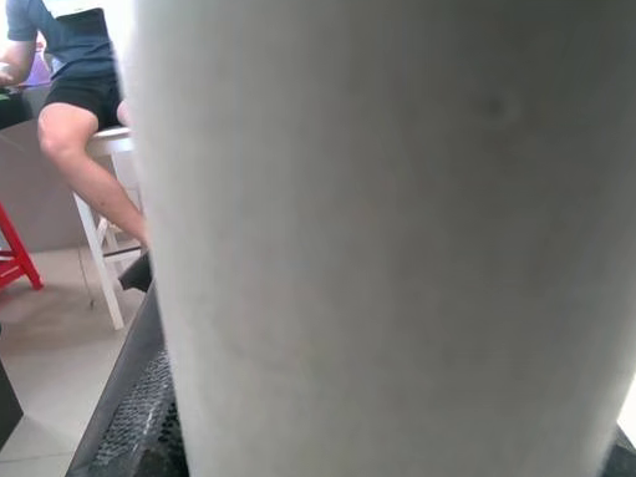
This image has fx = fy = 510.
I need the actual distance from point <168, 146> to point <315, 319>, not the on-screen one.

about 2.4 cm

Estimate how far from the lens point <589, 6> is.

about 4.2 cm

I need the actual distance from point <259, 297> to point <225, 232>, not the on-screen one.

about 0.8 cm

In this picture, how far from the camera is point <341, 371>?

about 5.5 cm

Where along the depth axis is point <619, 272>, counting from the camera?

about 5.3 cm

I'd like to know the distance between point <341, 371> and point <589, 6>.

about 4.1 cm

For this image, determine the depth of point <259, 297>.

about 5.4 cm

Need depth of point <315, 319> from the camera.

about 5.3 cm

